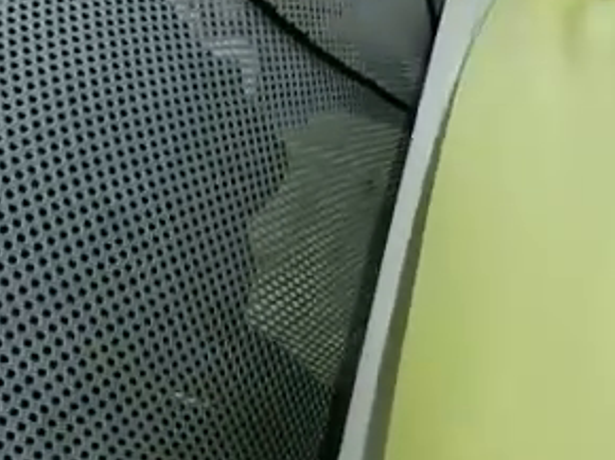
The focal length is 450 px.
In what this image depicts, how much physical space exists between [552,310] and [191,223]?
0.120 m

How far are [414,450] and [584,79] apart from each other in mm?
192

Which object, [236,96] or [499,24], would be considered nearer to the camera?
[236,96]

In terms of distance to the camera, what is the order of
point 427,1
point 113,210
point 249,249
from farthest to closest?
point 427,1 > point 249,249 > point 113,210

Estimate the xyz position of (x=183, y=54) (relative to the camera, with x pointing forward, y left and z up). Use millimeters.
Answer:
(133, 41, 58)

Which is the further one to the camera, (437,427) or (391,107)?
(391,107)

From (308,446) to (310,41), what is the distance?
0.514ft

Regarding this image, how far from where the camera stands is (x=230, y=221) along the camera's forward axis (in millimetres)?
141

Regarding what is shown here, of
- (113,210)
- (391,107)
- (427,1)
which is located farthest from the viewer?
(427,1)

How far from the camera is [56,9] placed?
0.333 feet

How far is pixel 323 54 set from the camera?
182 mm

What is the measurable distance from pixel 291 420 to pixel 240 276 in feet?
0.164

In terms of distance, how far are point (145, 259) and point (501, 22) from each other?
0.735 feet

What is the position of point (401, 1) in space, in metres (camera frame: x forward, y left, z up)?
(0.225, -0.047, 0.131)

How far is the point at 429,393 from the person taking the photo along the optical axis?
0.427ft

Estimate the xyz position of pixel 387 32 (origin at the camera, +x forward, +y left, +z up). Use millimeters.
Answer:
(213, -37, 103)

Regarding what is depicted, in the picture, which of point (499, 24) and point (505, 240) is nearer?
point (505, 240)

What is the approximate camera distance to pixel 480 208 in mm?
161

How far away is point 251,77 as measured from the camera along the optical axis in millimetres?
154

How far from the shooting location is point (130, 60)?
120 millimetres

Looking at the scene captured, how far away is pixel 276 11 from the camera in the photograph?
0.542ft

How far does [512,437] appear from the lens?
0.116 metres

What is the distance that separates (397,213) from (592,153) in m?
0.090
